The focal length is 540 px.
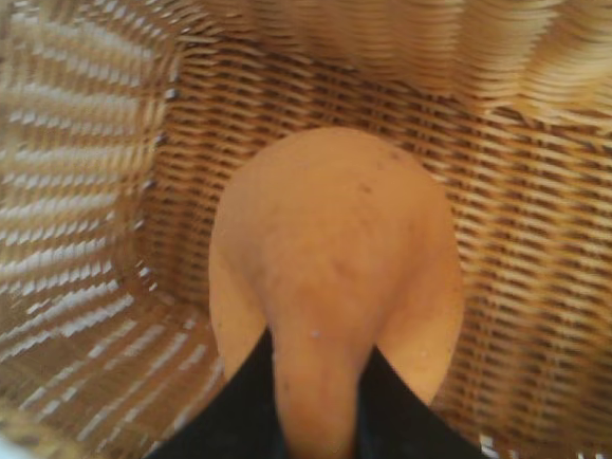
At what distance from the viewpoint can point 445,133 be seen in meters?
0.222

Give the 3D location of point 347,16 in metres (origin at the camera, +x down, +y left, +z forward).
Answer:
(-0.075, -0.014, 0.189)

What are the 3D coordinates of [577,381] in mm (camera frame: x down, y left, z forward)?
(58, -105, 212)

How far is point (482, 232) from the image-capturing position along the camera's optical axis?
21.9cm

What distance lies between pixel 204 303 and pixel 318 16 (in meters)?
0.136

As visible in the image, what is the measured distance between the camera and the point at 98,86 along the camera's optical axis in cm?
22.6

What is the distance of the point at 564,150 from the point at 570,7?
3.10 inches

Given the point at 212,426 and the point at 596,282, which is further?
the point at 596,282

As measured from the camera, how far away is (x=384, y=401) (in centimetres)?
8.4

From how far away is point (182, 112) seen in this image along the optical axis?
0.824 ft

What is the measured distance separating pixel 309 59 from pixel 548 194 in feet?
0.373

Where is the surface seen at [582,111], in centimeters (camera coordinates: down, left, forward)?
(-4.3, -10.2, 19.8)

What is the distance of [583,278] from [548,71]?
8.2 centimetres

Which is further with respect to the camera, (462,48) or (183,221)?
(183,221)

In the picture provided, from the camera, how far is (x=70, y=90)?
216 millimetres

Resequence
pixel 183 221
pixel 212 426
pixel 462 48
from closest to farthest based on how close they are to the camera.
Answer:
pixel 212 426 < pixel 462 48 < pixel 183 221

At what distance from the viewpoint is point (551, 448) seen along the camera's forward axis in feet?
0.710

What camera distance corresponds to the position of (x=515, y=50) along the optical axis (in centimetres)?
17.1

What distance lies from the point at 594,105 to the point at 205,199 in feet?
0.535

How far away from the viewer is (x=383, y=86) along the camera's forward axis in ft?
0.746

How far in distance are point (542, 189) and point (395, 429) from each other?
0.539ft

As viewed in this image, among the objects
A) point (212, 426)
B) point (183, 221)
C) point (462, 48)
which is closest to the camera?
point (212, 426)

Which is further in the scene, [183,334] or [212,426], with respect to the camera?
[183,334]
